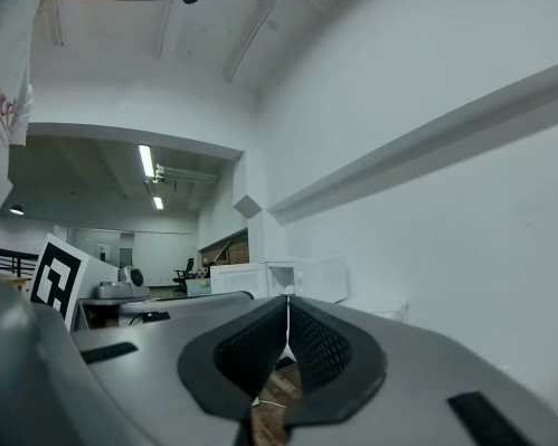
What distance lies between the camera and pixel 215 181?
3.703 meters

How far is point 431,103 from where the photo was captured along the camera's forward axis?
438 mm

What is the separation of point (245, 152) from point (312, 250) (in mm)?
1184

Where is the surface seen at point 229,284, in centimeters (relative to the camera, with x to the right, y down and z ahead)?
(-30.3, 37.7, 100.0)

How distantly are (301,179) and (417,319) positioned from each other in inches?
42.11

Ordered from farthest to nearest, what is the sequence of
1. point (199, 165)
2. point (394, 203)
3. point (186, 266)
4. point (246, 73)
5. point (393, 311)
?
point (186, 266), point (199, 165), point (246, 73), point (394, 203), point (393, 311)

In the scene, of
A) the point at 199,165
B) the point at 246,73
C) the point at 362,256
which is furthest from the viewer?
the point at 199,165

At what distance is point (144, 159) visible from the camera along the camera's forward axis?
264.9cm

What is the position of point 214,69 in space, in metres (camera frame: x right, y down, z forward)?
(-0.896, -1.997, 1.694)

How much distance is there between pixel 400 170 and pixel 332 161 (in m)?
0.376

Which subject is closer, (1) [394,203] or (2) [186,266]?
(1) [394,203]

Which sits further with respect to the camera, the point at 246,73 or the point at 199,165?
the point at 199,165

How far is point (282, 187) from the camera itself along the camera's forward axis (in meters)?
1.357

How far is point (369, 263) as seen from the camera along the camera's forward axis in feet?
2.797

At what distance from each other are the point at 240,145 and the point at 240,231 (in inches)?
47.74

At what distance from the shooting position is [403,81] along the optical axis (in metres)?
0.519

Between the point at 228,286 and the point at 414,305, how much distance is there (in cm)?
101.4

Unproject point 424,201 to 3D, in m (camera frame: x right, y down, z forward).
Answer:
(0.664, -0.092, 0.617)

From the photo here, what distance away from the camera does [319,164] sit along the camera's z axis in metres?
1.001

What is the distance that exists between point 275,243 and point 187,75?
7.197 feet

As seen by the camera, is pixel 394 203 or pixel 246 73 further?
pixel 246 73

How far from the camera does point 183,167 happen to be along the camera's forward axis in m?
3.601

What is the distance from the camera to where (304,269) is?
0.760 m
